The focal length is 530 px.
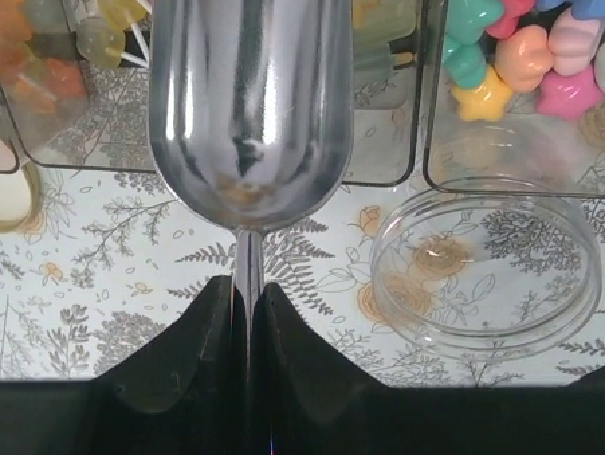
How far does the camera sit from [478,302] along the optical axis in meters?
0.295

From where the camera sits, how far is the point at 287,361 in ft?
0.284

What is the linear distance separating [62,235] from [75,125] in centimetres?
8.7

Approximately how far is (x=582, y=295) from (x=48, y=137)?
292mm

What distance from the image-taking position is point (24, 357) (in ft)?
1.379

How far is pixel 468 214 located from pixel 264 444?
18.6 cm

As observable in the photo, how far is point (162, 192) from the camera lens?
0.287 meters

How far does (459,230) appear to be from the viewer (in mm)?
268

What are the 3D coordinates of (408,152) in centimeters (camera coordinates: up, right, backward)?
(3.4, 4.8, -24.6)

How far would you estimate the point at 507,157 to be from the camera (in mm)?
240

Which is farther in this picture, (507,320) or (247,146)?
(507,320)

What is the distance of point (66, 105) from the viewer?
0.261 m

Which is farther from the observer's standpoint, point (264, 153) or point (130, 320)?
point (130, 320)

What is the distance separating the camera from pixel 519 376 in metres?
0.324

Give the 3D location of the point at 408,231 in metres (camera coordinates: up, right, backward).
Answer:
(-0.002, 0.053, -0.274)

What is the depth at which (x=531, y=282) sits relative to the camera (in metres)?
0.281

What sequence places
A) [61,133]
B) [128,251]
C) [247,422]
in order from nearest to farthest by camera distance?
[247,422], [61,133], [128,251]

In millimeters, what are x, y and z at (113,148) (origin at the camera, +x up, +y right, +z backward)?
(43, -102, -274)

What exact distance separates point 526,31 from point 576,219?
10.2 centimetres

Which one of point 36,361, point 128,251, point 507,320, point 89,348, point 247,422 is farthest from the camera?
point 36,361
